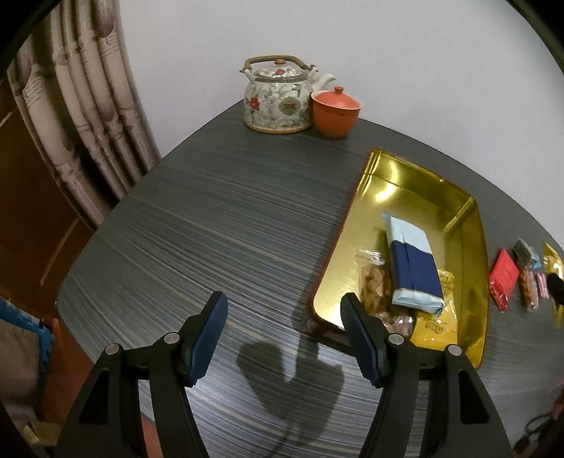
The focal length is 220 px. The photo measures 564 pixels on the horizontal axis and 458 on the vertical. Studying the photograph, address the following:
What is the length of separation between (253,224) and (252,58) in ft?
1.17

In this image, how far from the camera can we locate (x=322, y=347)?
0.17 m

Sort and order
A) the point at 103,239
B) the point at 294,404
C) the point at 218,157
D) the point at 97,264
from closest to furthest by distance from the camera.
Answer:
the point at 294,404, the point at 97,264, the point at 103,239, the point at 218,157

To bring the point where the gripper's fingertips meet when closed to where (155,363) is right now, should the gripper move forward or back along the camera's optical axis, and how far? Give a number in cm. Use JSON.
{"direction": "back", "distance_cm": 7.4}

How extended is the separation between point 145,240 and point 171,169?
0.427ft

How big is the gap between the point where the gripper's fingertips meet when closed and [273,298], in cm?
6.5

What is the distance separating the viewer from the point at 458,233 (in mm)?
236

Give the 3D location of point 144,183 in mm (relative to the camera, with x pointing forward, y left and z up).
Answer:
(278, 212, 84)

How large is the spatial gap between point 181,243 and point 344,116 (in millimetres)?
299

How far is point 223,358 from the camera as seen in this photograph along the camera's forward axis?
0.16 metres

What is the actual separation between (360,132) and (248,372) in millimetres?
425

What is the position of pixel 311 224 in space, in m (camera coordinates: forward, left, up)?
(0.240, -0.032, 0.014)

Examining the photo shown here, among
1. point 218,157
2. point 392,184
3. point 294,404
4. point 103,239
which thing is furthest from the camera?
point 218,157

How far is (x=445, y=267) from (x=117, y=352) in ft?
0.99

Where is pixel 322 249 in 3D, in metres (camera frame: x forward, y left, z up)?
(0.221, -0.042, -0.013)

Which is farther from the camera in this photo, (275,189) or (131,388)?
(275,189)

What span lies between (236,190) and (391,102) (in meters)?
0.37

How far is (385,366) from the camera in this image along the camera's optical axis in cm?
6.1

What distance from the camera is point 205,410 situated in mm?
129

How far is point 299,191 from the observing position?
0.881 feet

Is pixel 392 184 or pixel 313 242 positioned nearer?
pixel 313 242

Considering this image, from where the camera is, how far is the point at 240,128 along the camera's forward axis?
1.186 ft

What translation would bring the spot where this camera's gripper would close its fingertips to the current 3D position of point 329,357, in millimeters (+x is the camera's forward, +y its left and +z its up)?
(30, -40, -67)

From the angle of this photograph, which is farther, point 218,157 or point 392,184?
point 218,157

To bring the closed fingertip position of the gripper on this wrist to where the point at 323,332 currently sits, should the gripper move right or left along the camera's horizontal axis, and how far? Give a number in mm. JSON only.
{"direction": "right", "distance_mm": 36}

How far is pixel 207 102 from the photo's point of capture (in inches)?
20.51

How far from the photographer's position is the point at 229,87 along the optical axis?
461mm
